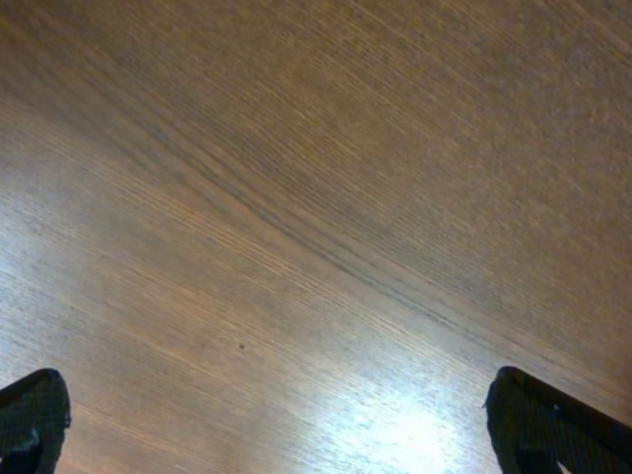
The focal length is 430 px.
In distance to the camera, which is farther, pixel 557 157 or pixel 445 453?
pixel 445 453

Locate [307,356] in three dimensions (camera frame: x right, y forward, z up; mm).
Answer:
(-6, 272, -76)

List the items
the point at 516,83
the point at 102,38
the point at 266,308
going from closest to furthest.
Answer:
the point at 102,38, the point at 516,83, the point at 266,308

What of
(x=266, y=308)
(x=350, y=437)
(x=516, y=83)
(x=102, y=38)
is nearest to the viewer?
(x=102, y=38)

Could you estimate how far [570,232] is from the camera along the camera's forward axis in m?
0.252

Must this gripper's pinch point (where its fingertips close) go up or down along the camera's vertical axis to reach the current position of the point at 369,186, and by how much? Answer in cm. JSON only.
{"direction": "up", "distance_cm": 6.2}

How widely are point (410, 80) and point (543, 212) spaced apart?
0.106 meters

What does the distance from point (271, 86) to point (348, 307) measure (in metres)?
0.134

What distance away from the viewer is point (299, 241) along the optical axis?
0.803 ft

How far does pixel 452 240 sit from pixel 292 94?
0.121 meters

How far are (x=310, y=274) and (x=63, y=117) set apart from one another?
158mm

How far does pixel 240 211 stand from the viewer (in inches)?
9.31

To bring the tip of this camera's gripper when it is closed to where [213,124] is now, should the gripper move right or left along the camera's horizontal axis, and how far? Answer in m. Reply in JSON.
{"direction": "left", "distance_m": 0.045}

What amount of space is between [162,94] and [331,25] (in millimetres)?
91

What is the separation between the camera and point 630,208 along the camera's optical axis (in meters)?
0.249

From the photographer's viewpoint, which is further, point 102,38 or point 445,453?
point 445,453

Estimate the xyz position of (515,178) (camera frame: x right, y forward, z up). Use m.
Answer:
(0.107, 0.239, 0.032)

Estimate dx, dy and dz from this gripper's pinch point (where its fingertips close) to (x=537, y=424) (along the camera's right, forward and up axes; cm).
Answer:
(4.9, -1.4, 0.0)

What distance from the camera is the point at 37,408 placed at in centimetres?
7.9

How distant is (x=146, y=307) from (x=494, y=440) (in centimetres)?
21.2

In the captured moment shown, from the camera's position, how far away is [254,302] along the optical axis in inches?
10.09

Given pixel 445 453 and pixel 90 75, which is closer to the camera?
pixel 90 75

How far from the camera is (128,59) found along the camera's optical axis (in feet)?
0.676

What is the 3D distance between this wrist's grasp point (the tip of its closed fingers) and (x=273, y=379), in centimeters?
19.2

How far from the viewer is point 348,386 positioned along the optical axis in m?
0.281

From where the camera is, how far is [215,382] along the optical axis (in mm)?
275

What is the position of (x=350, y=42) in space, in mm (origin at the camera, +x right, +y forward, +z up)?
(17, 211, 95)
